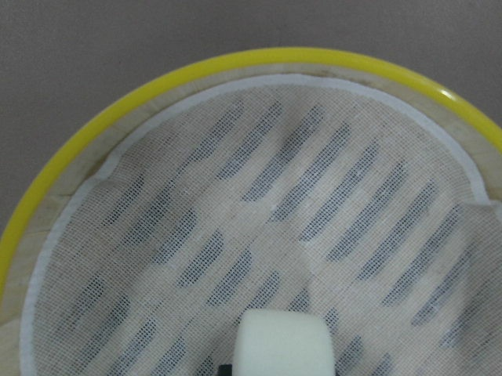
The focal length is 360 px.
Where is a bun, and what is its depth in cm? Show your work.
Location: (282, 341)
Endpoints: (236, 342), (330, 342)
Span in the image = 330 - 236 = 94 px
True span ≈ 3.0 cm
Depth = focal length × true span / span in the image = 360 × 3.0 / 94 = 11.5 cm
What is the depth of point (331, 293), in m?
0.17
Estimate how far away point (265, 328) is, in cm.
11.9
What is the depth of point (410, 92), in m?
0.14
